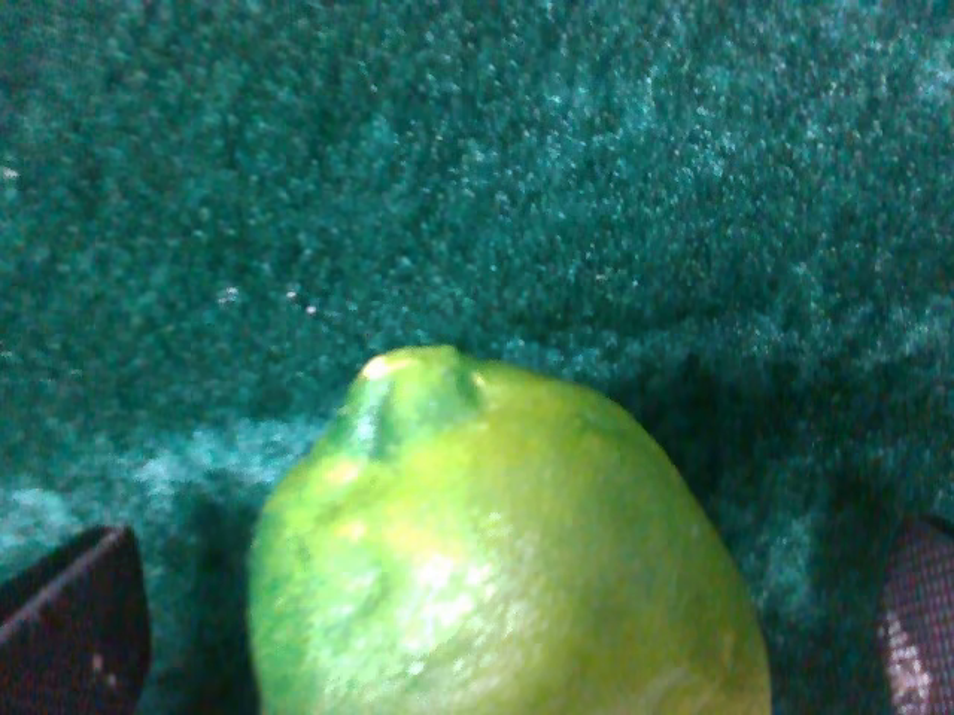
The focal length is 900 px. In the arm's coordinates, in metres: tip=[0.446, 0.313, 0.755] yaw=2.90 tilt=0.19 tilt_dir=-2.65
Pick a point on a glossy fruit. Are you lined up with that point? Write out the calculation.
Glossy fruit: pixel (485, 544)
Spot straight below the gripper: (510, 582)
Error right in the picture: about -0.006 m
Error up in the picture: about 0.018 m
Picture right, in the arm's axes = (cos(yaw), sin(yaw)) = (cos(2.90), sin(2.90)) = (-0.971, 0.239)
Picture up, in the arm's axes = (-sin(yaw), cos(yaw)) = (-0.239, -0.971)
Move = error right * picture right + error up * picture up = -0.006 * (-0.971, 0.239) + 0.018 * (-0.239, -0.971) = (0.002, -0.019) m
New position = tip + move = (0.446, 0.313) + (0.002, -0.019) = (0.448, 0.294) m
Distance to move = sqrt(0.002^2 + (-0.019)^2) = 0.019 m
Lined up (within 0.02 m)? 0.019 < 0.02, so yes
